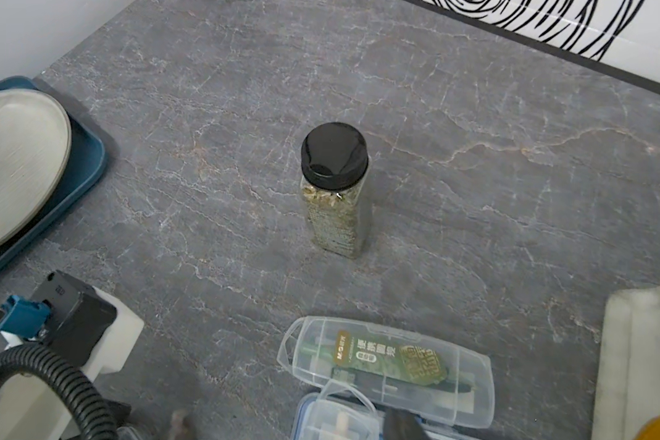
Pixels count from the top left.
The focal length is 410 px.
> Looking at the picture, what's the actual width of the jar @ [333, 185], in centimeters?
4.3 cm
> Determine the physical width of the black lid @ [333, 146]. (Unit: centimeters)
4.1 cm
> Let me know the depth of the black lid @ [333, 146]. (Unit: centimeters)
25.9 cm
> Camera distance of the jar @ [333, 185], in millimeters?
255 mm
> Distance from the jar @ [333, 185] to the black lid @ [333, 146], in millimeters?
23 mm
